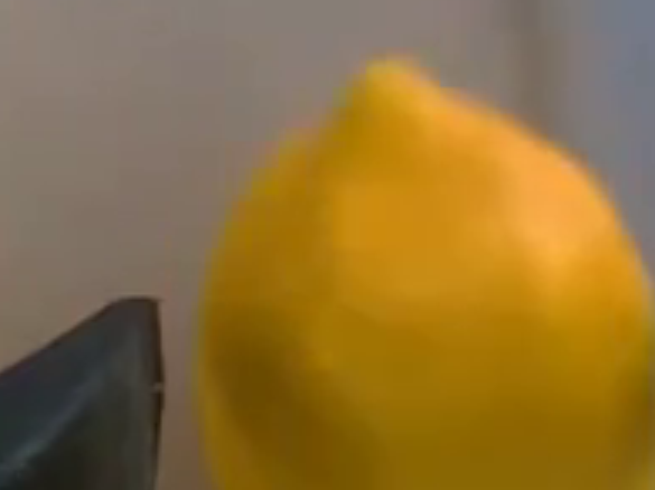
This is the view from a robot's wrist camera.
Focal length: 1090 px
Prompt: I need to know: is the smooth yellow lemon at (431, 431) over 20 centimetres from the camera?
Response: nope

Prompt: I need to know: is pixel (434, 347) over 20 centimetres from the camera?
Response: nope

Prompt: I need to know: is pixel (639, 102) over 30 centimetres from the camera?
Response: nope

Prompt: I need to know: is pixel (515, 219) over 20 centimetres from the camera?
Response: nope

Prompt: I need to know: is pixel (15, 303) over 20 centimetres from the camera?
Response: nope

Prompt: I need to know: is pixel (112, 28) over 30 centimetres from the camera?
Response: nope

